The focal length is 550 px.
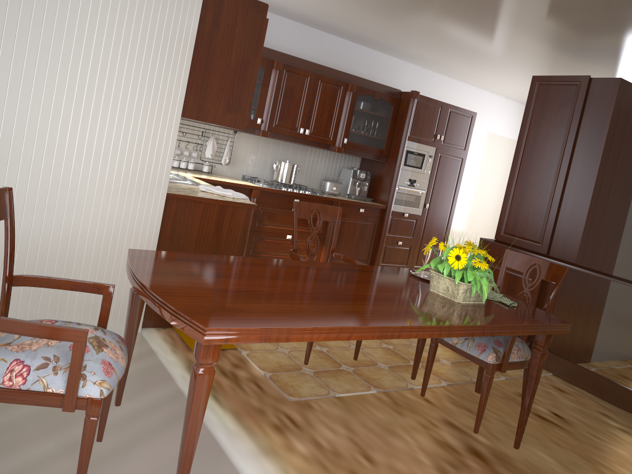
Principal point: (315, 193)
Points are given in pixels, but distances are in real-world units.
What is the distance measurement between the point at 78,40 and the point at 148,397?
5.25 feet

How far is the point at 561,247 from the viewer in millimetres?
4147

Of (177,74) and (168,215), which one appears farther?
(168,215)

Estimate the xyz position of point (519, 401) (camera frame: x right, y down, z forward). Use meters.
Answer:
(1.24, 1.26, 3.31)

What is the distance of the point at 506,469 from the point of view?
8.08ft

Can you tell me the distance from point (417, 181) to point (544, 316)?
3.79 metres

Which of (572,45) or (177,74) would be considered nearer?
(177,74)

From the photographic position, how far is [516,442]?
7.31ft

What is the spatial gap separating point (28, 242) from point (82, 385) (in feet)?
3.98

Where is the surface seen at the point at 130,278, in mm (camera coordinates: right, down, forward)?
(-569, 260, 1673)

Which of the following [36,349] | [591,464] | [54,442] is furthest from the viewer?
[591,464]

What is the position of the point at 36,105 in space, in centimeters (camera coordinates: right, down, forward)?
(-115, -36, 224)

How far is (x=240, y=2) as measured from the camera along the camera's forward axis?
322 cm

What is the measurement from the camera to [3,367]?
1.33m

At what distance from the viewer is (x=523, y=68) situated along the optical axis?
5.44m

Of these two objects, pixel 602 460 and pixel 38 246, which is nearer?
pixel 38 246

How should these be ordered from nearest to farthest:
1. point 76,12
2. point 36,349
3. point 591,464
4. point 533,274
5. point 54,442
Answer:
point 36,349
point 54,442
point 76,12
point 591,464
point 533,274

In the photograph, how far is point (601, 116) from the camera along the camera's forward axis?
402 centimetres

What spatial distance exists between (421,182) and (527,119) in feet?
5.40

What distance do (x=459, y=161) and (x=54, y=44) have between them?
4.81m

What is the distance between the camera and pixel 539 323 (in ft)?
6.82

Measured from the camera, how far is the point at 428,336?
68.2 inches

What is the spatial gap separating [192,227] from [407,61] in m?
3.89
